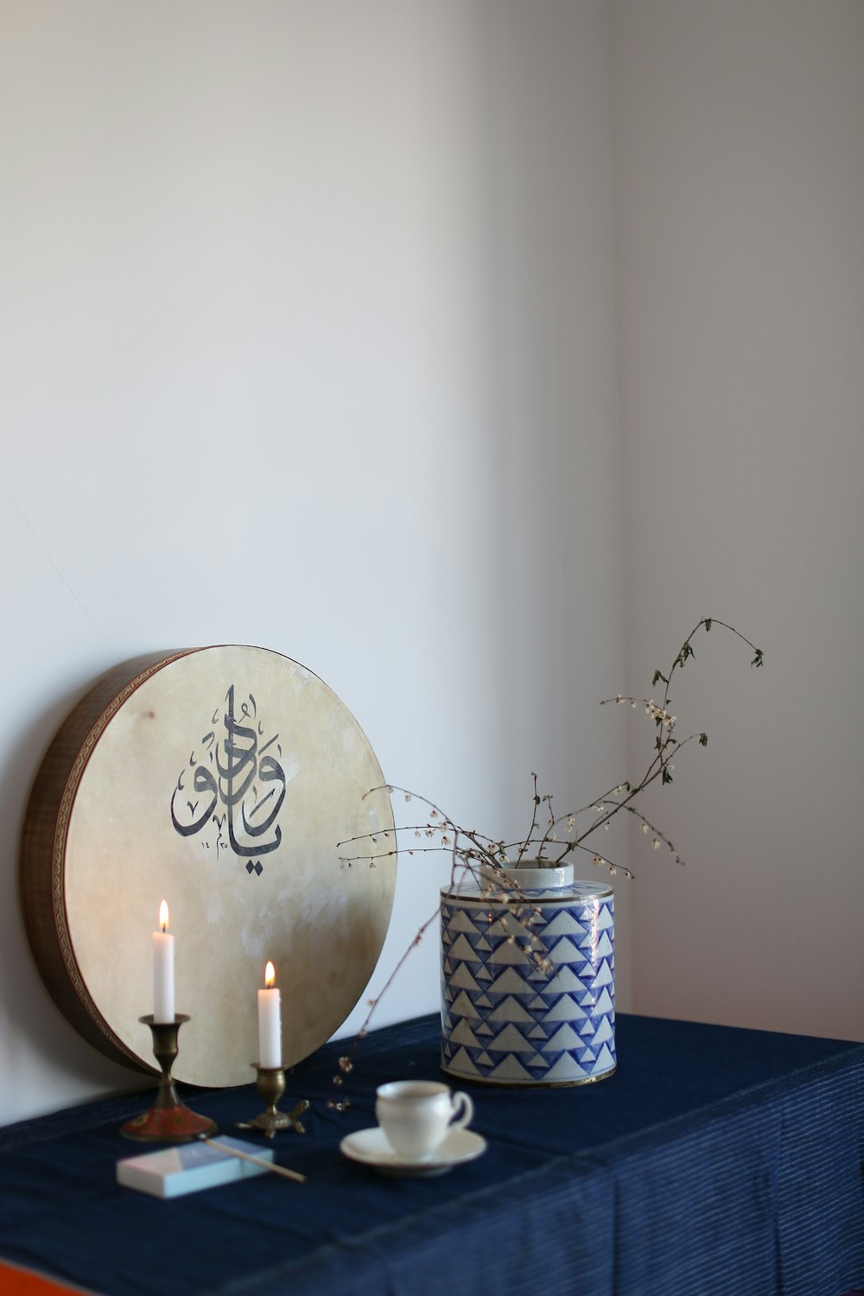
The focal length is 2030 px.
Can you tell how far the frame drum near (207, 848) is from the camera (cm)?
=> 187.7 centimeters
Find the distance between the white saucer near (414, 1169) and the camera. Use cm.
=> 157.3 centimeters
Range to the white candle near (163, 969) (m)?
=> 1.699 meters
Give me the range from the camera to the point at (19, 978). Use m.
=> 1.789 meters
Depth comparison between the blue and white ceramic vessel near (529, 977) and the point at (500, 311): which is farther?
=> The point at (500, 311)
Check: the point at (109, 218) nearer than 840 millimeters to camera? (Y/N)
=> N
